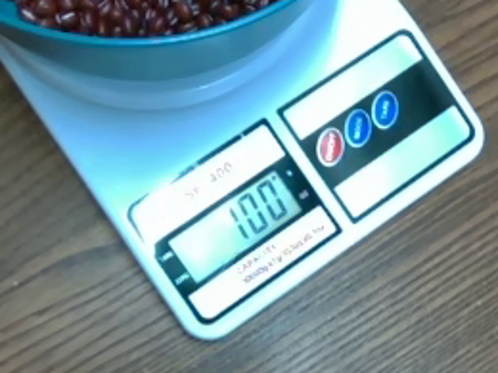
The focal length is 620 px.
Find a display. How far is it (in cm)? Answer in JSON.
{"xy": [226, 234], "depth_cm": 24.6}
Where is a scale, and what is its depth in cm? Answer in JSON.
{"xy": [251, 161], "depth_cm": 24.9}
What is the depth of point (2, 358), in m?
0.250
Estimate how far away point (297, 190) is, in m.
0.251
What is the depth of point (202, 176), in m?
0.246
